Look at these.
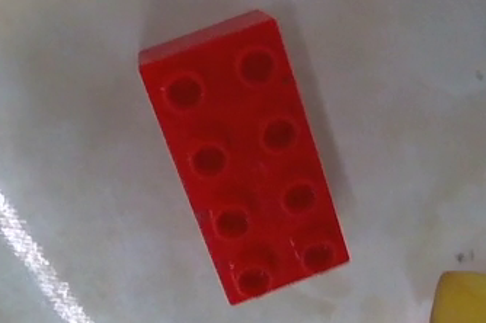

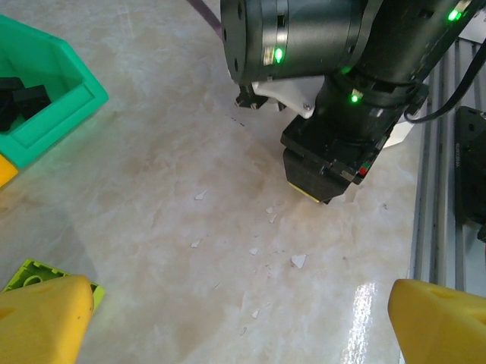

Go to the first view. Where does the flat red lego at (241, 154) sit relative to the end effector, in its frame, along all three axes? Travel 0.8cm right, 0.2cm up and 4.1cm forward.
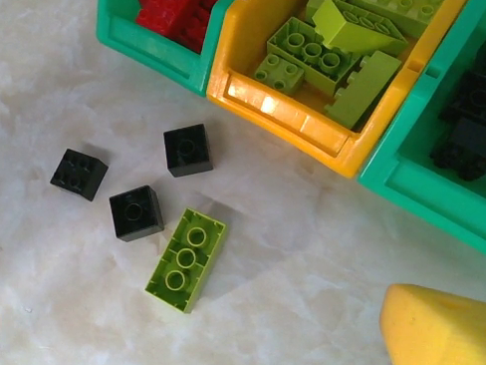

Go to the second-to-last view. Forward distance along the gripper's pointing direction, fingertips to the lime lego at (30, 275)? 10.7cm more.
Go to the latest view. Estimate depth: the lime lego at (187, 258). About 27.1cm.
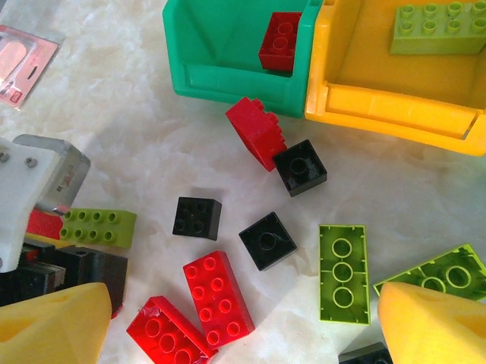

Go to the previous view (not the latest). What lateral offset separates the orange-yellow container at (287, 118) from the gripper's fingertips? 6.7cm right, approximately.
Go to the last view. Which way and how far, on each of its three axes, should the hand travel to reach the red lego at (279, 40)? About 3.2cm right, 7.4cm up and 22.0cm forward.
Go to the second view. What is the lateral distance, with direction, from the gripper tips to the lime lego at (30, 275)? Something like 16.5cm left.
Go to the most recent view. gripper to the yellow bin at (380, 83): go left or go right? Going by the photo, right.
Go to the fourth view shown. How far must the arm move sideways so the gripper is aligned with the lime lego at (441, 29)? Probably 15.1cm right.
